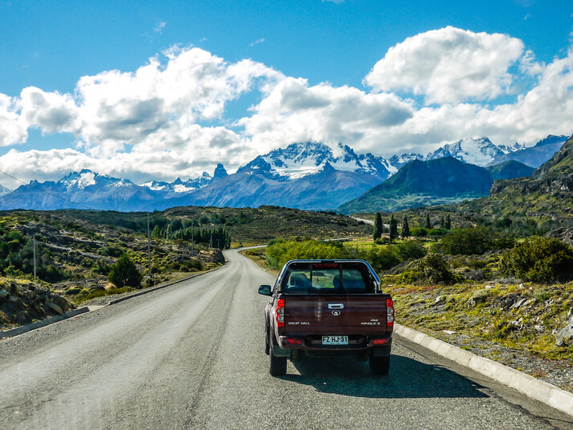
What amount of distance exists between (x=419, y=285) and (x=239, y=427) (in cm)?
1918

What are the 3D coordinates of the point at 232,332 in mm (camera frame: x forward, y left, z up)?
(12663, 1678, -3621)

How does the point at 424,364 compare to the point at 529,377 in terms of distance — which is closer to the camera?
the point at 529,377

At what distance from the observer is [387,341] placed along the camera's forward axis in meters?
7.22

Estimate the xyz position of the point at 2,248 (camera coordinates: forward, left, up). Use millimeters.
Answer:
(58055, 41045, -4864)

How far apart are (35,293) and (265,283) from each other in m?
28.1

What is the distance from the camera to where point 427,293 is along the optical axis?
18.5 metres

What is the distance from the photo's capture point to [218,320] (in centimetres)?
1557

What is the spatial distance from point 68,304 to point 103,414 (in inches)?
599

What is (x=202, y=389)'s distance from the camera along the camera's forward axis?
6.63 metres

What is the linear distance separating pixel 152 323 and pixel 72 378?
792cm

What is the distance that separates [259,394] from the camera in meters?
6.42

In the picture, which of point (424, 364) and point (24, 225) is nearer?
point (424, 364)

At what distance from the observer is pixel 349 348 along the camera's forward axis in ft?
23.6

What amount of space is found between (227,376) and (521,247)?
12121 millimetres

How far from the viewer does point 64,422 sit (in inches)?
203

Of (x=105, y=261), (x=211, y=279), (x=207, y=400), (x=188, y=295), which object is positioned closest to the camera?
(x=207, y=400)

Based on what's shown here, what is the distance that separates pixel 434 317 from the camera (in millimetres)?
13906

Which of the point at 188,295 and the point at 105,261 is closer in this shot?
the point at 188,295

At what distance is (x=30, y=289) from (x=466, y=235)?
5216 cm

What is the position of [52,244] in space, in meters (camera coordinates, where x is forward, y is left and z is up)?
(68.12, 39.45, -4.99)

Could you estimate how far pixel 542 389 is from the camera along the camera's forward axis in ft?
21.0

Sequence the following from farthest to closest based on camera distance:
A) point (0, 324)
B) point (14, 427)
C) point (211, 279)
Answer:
point (211, 279) > point (0, 324) > point (14, 427)
